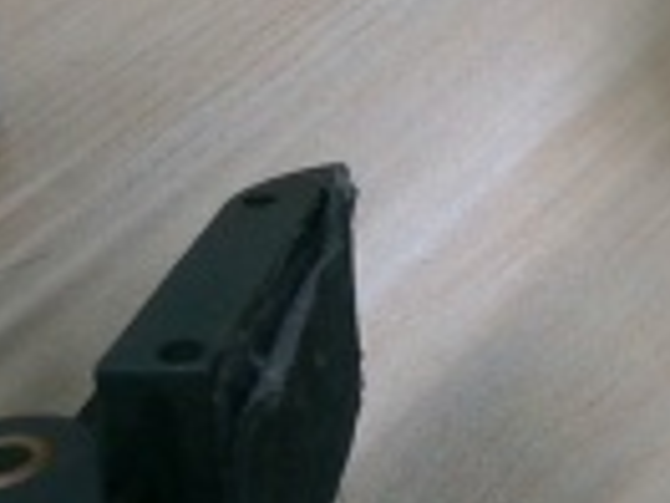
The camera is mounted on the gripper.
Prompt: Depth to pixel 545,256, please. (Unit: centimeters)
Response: 14.8cm.

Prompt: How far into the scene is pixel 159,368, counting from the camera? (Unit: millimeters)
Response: 71mm.

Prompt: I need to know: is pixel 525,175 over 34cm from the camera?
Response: No.

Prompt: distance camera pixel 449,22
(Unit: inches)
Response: 6.5in.

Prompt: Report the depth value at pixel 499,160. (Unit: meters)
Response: 0.155m.

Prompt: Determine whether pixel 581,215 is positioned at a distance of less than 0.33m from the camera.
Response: Yes.

